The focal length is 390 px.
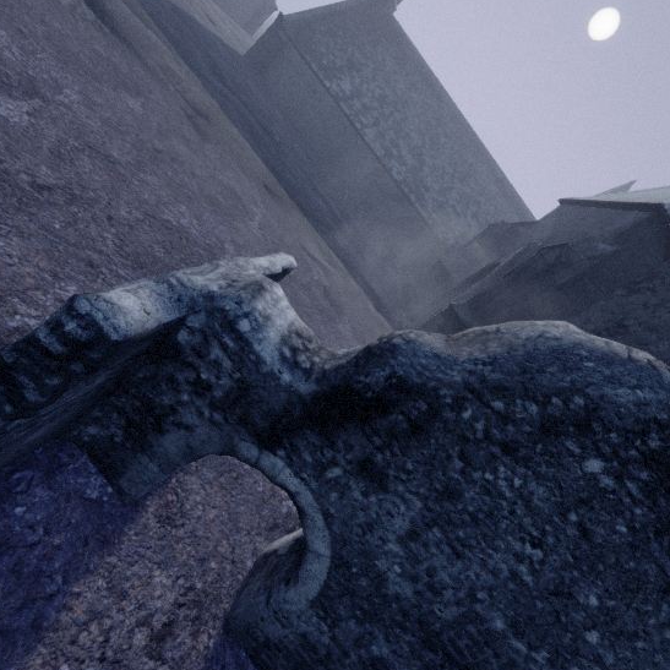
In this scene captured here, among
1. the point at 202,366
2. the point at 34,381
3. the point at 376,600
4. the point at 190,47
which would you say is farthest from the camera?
the point at 190,47

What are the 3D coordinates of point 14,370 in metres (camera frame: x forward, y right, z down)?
(1.96, -1.58, 0.17)

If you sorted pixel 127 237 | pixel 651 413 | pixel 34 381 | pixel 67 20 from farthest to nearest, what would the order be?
pixel 67 20 > pixel 127 237 > pixel 651 413 > pixel 34 381

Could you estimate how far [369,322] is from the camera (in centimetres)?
1195

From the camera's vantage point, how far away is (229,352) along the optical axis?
2.63 m

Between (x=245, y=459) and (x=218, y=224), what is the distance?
5810 mm

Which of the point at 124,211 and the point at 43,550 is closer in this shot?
the point at 43,550

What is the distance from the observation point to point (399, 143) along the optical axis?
80.0 ft

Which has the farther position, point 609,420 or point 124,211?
point 124,211

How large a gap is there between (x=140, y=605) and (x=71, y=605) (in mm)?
485

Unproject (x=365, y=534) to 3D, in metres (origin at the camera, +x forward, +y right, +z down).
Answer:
(2.84, 0.22, 1.40)

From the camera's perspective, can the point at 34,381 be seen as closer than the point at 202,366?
Yes

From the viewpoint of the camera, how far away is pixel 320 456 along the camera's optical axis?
2.78 metres

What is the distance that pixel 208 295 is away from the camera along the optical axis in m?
2.64

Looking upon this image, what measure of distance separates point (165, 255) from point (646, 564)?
5.98 meters

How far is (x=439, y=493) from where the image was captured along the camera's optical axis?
2621 millimetres

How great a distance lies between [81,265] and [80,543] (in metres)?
2.85

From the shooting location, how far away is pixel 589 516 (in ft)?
7.92

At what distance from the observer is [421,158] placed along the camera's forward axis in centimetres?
2493

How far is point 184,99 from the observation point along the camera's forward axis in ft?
33.3

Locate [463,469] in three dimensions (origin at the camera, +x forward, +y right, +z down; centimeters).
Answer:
(254, 82, 85)

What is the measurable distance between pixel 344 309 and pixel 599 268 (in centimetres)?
676

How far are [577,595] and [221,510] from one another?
305cm
